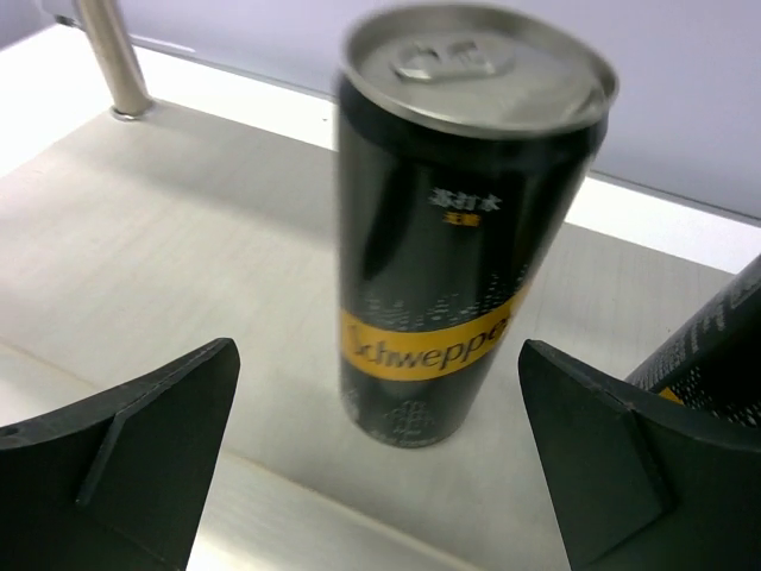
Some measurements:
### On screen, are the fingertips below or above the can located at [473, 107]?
The fingertips appear below the can located at [473, 107] in the photo.

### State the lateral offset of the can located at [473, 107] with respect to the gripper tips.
Roughly 1.8 centimeters to the right for the can located at [473, 107].

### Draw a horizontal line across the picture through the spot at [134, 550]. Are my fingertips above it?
Yes.

